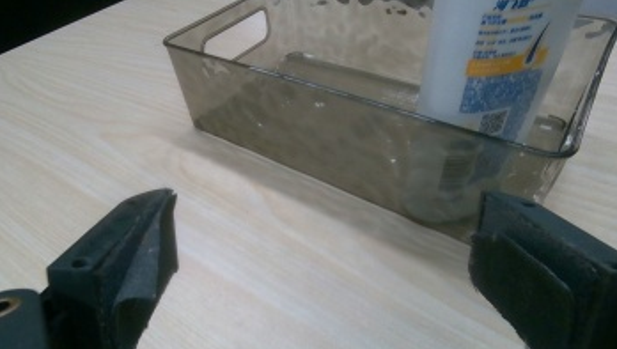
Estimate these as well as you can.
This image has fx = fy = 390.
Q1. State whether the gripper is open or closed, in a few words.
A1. open

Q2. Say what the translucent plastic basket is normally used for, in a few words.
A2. storing and organizing small items

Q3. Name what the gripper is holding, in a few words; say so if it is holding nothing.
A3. nothing

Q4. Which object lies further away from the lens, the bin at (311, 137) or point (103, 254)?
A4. bin at (311, 137)

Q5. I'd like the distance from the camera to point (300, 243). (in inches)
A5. 9.1

